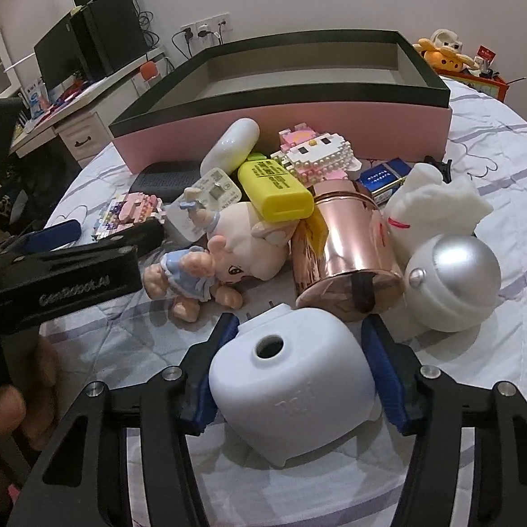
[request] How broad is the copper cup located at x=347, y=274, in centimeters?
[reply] 4.3 cm
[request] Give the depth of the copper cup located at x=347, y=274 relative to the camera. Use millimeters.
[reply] 102 mm
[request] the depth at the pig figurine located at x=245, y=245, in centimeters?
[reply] 12.0 cm
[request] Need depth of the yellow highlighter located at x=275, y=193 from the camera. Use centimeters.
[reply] 10.3 cm
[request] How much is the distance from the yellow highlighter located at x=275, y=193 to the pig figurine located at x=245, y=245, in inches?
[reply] 1.2 in
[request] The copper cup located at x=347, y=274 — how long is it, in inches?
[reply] 2.6 in
